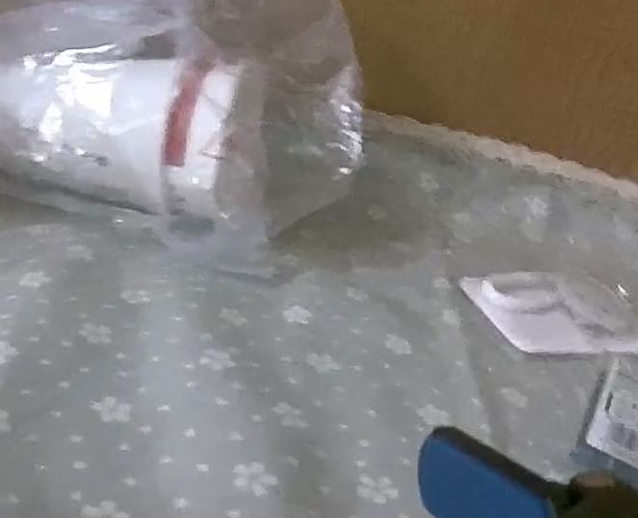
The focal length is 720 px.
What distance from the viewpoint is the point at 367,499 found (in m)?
0.20

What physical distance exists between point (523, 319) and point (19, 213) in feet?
0.77

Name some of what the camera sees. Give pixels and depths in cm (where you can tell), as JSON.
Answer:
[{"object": "flowered tablecloth", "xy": [89, 377], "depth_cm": 21.5}, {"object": "flat white hook pack", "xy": [563, 314], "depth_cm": 33.7}, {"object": "clear plastic bag", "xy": [147, 86]}]

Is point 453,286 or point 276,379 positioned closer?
point 276,379

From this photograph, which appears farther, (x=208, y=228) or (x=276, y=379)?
(x=208, y=228)

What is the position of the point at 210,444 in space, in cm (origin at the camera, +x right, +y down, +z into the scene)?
(-3.0, 5.3, 20.0)

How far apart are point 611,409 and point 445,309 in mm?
91

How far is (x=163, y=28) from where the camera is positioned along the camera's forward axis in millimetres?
321

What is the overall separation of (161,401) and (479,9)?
0.30 m

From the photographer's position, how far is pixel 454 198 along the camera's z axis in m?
0.44

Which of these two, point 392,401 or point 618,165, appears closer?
point 392,401

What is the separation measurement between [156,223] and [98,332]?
0.08 metres

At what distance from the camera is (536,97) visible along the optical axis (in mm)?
427

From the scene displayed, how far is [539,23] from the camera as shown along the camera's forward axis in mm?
405

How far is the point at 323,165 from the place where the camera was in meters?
0.36

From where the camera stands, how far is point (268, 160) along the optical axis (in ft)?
1.11

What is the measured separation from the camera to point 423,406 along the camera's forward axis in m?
0.25

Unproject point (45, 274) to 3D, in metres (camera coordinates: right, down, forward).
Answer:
(-0.104, 0.006, 0.262)
